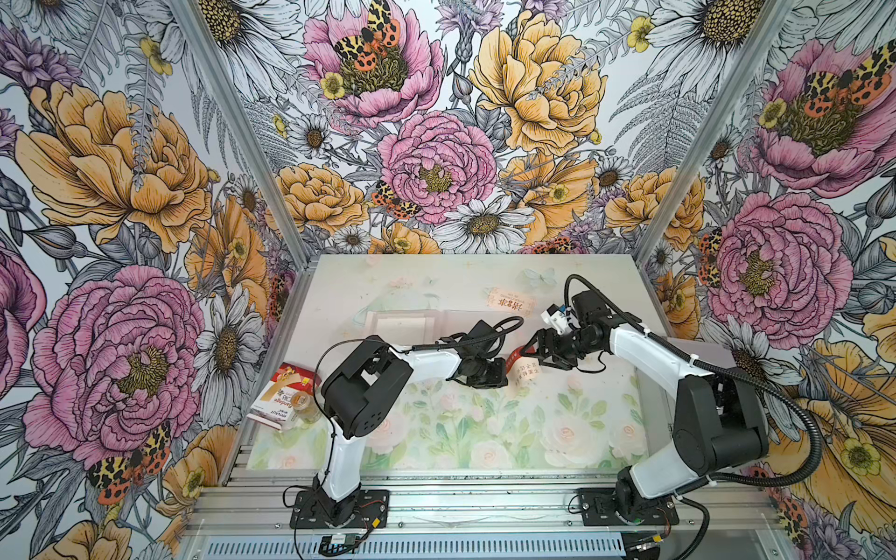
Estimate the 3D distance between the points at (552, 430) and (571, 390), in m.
0.123
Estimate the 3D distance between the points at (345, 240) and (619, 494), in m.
1.056
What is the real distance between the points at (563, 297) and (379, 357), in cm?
47.8
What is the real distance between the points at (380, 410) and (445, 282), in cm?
69.1
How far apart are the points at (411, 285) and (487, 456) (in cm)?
57.3
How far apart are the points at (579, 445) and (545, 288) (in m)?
0.503
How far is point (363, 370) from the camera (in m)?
0.579
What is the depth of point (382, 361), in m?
0.567
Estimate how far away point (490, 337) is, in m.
0.794
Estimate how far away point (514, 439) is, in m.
0.850
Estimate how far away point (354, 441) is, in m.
0.552
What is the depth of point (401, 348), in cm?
58.4
